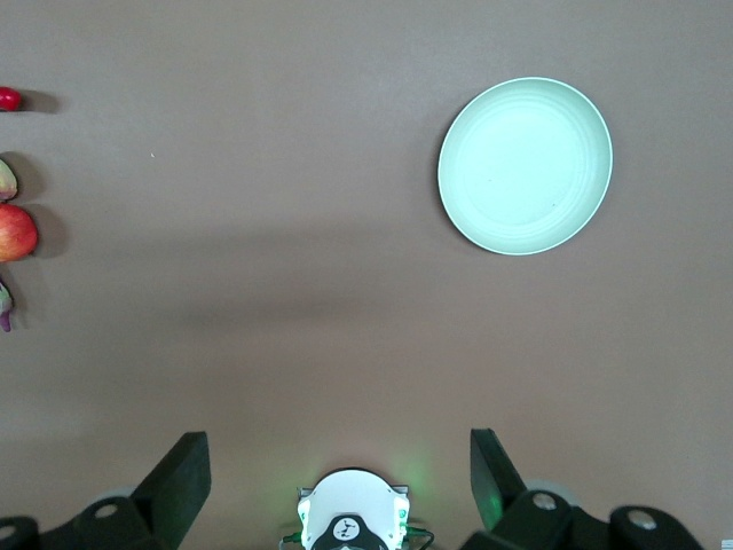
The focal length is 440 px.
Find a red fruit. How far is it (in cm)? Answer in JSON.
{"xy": [18, 234], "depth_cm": 58.7}
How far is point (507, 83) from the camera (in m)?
0.552
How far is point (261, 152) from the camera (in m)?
0.594
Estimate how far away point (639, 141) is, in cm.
57.8
